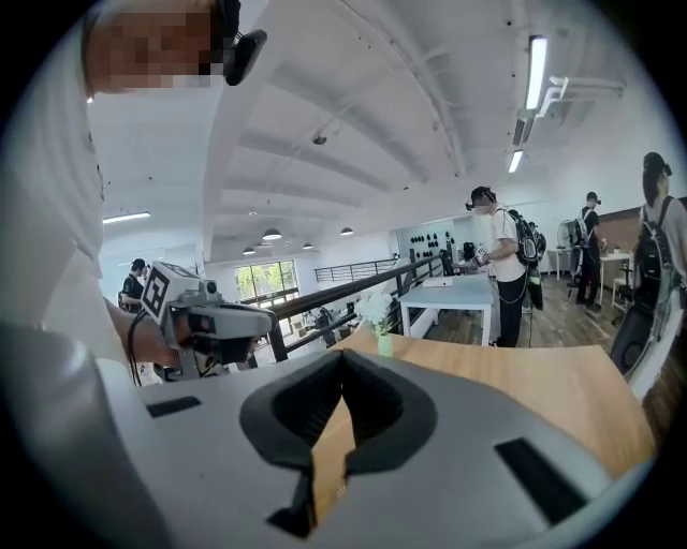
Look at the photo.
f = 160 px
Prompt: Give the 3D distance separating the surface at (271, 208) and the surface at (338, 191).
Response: ~2.52 meters

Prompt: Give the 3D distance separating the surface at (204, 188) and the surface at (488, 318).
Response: ~2.79 meters

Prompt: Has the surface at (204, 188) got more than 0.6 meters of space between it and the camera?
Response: yes

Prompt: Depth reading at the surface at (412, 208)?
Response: ~5.60 meters

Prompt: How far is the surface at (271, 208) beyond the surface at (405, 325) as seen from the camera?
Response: ~3.93 meters

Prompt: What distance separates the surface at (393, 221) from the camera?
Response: ~6.09 meters

